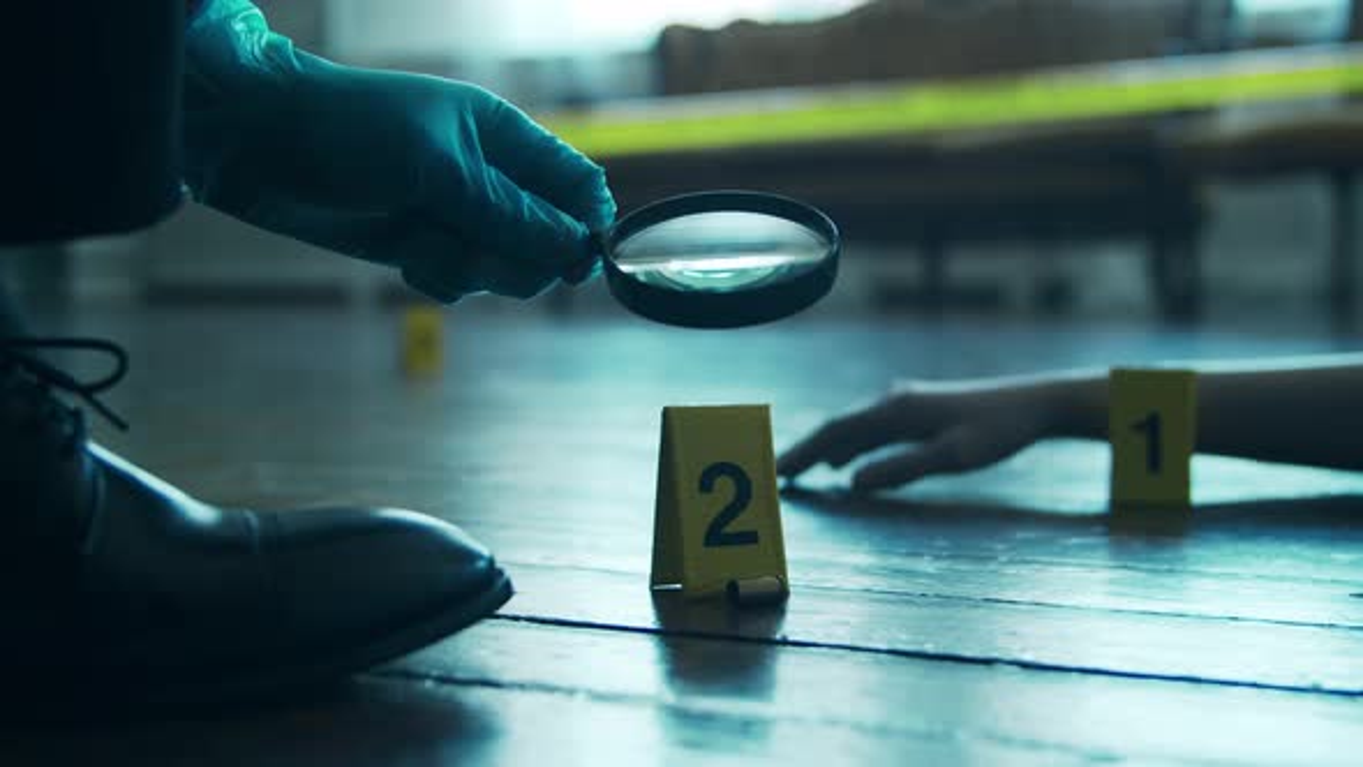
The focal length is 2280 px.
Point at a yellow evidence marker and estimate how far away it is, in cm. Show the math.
Pixel: (719, 504)
Edge pixels: (710, 407), (733, 599)
Size in the image = sqrt((733 - 710)^2 + (599 - 407)^2) = 193 px
Actual size ≈ 7.0 cm
Depth = focal length * actual size / size in the image = 2280 * 7.0 / 193 = 82.7 cm
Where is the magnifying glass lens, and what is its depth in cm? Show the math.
Pixel: (721, 250)
Edge pixels: (615, 257), (830, 246)
Size in the image = sqrt((830 - 615)^2 + (257 - 246)^2) = 215 px
Actual size ≈ 7.9 cm
Depth = focal length * actual size / size in the image = 2280 * 7.9 / 215 = 83.8 cm
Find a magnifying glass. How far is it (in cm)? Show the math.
Pixel: (721, 259)
Edge pixels: (604, 264), (839, 252)
Size in the image = sqrt((839 - 604)^2 + (264 - 252)^2) = 235 px
Actual size ≈ 8.6 cm
Depth = focal length * actual size / size in the image = 2280 * 8.6 / 235 = 83.4 cm
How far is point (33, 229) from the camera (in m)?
0.666
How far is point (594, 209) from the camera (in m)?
0.886
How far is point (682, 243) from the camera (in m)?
0.850
